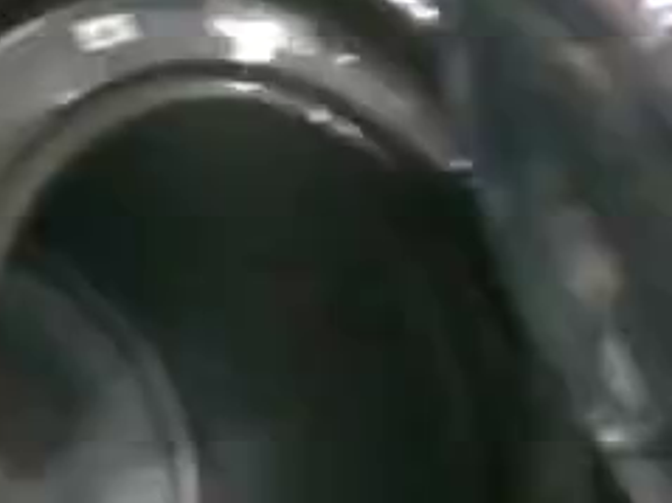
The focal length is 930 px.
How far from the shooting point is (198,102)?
0.507m

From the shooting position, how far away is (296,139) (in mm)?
544

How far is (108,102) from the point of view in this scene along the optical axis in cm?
46.5

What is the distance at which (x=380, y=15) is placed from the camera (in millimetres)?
562

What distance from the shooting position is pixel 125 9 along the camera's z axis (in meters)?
0.475

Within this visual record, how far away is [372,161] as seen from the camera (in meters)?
0.565

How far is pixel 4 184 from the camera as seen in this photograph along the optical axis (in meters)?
0.410
